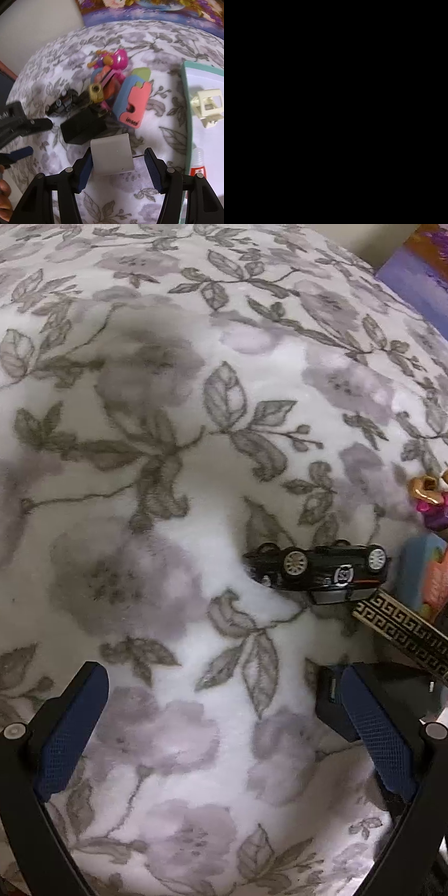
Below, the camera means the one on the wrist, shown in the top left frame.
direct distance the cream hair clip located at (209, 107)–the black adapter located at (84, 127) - 7 inches
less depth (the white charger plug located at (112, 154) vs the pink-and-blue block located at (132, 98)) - the white charger plug
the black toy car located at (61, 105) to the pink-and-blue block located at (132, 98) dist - 5 inches
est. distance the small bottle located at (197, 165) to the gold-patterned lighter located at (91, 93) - 6 inches
